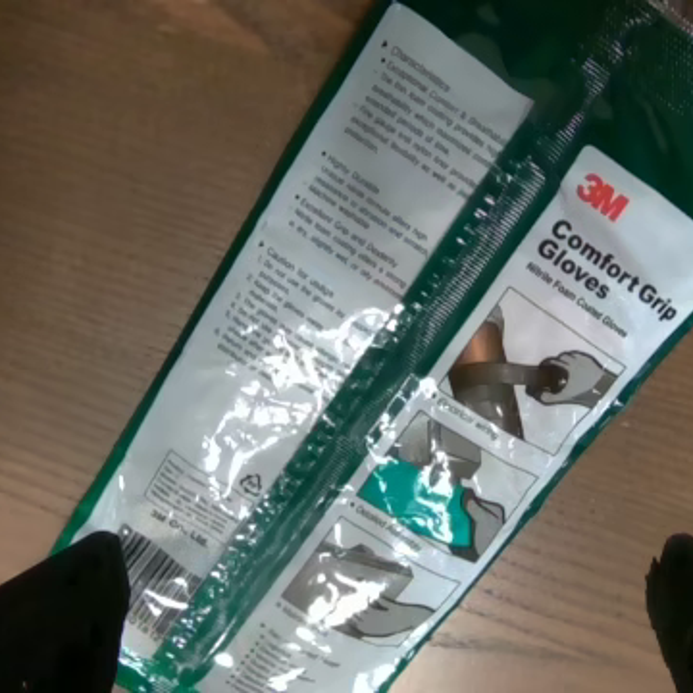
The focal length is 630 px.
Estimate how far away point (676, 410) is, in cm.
21.3
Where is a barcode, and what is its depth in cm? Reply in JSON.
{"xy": [162, 580], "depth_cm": 22.4}
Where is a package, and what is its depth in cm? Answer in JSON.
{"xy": [557, 156], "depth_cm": 17.9}
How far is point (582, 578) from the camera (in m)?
0.234
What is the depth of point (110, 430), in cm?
22.4
